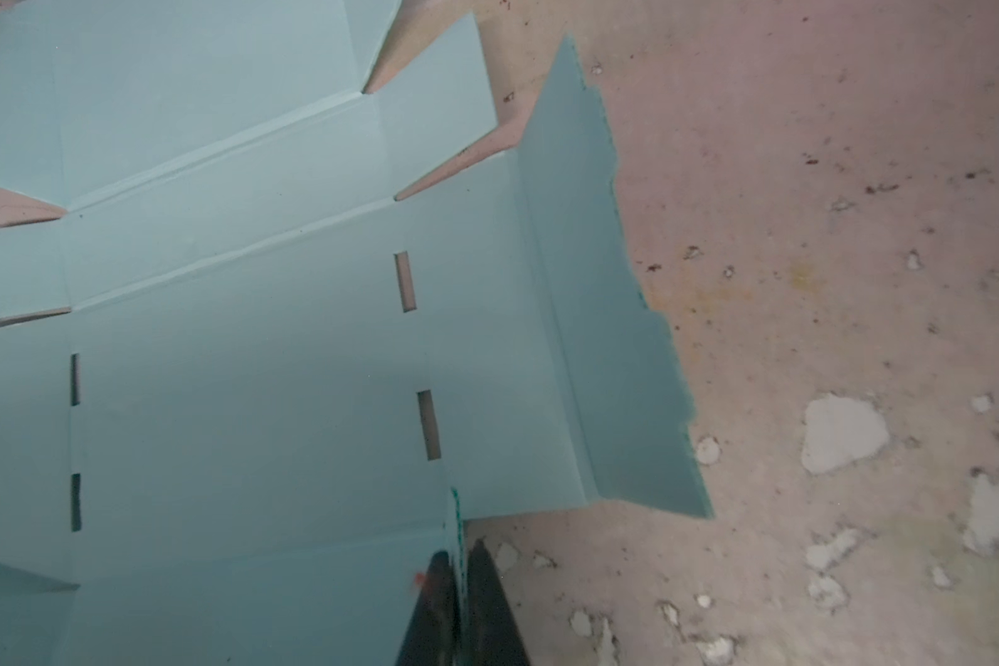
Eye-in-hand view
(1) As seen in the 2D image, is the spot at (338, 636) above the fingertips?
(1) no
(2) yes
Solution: 1
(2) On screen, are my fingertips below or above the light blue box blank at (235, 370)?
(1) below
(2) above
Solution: 1
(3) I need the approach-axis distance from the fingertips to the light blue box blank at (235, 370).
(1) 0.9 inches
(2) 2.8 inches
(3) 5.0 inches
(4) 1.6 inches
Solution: 2
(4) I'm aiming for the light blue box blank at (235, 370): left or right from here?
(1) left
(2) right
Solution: 1
